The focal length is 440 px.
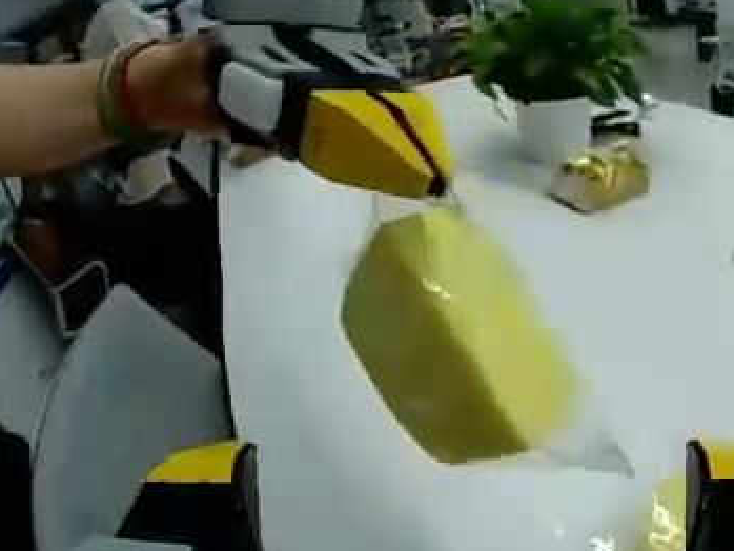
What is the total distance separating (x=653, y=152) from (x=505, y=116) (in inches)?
19.26

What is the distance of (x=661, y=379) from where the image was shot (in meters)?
0.318

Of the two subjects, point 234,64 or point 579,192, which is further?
point 579,192

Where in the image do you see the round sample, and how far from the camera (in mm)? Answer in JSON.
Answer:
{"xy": [663, 535], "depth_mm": 188}

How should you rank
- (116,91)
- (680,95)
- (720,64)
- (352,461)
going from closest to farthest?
(116,91) < (352,461) < (720,64) < (680,95)

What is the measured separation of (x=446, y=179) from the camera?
0.127 metres

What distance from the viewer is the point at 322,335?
0.526 meters

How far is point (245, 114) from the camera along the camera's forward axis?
0.513ft

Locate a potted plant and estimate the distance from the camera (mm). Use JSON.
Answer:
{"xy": [554, 76], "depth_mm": 645}

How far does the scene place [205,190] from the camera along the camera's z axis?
1.236 metres

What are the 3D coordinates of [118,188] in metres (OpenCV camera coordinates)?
(-0.759, -0.241, 1.168)

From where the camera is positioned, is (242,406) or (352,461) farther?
(242,406)

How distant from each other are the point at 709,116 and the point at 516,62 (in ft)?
1.995

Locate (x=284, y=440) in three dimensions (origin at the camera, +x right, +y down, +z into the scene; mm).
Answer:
(-84, 157, 405)

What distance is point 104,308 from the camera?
40.9 cm

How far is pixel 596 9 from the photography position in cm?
58.9

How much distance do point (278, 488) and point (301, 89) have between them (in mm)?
337

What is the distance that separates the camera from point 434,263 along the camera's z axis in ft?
0.454

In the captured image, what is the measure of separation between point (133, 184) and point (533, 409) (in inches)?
51.48

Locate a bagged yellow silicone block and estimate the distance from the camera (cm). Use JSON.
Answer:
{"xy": [451, 333], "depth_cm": 13.4}
